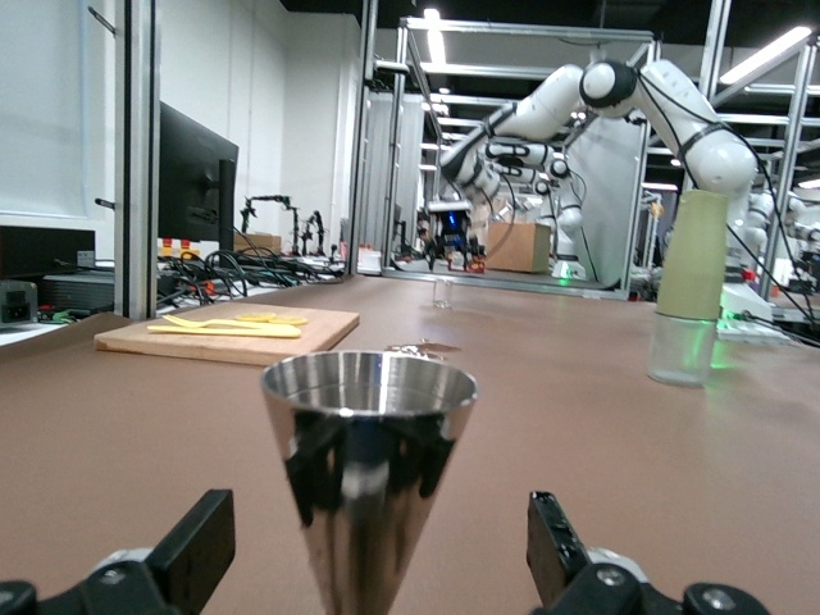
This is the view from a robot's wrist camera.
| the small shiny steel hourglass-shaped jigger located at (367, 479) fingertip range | 5 cm |
